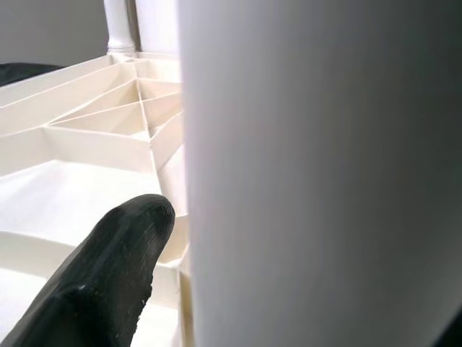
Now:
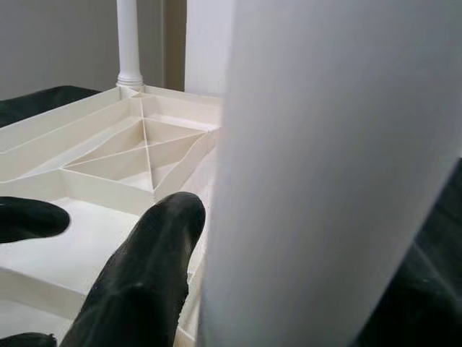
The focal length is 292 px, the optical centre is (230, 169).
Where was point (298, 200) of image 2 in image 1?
out of view
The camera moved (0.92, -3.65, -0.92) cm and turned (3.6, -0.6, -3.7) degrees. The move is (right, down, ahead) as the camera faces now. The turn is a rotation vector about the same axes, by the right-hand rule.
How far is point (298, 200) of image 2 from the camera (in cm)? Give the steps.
Same point in image 1: out of view, so can't triangulate
Depth by eye ~ 5.6 cm
